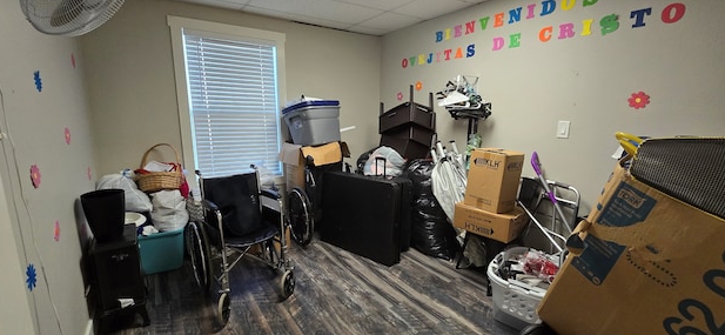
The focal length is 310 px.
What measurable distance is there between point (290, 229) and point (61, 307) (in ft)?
5.37

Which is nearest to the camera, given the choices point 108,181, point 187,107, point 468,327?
point 468,327

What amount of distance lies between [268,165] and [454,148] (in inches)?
73.7

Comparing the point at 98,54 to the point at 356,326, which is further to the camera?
the point at 98,54

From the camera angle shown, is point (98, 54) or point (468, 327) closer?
point (468, 327)

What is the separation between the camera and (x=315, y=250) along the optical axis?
2788 millimetres

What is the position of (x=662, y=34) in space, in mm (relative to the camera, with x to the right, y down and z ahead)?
(1669, -740, 1710)

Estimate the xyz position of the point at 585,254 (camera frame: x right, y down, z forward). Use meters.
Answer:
(0.63, 0.24, 0.86)

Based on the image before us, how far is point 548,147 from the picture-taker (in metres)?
2.27

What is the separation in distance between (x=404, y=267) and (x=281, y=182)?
5.12ft

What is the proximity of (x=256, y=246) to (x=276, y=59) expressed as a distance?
5.87 ft

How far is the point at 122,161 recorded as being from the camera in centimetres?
249

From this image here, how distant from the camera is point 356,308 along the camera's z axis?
197 centimetres

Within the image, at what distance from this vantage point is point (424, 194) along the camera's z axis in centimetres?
259

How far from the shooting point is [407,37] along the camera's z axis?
10.7 ft

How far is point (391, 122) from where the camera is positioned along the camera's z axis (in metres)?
3.15

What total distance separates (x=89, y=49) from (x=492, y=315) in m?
3.38

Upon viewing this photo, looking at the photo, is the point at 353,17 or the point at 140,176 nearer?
the point at 140,176

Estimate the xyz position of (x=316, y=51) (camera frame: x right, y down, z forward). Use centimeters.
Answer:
(-48, -123, 322)

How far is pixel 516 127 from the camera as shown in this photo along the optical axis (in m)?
2.46

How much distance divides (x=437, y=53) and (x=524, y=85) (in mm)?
926

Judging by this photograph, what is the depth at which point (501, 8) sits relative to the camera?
7.90 feet

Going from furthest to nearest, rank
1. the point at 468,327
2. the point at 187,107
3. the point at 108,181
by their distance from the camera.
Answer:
1. the point at 187,107
2. the point at 108,181
3. the point at 468,327
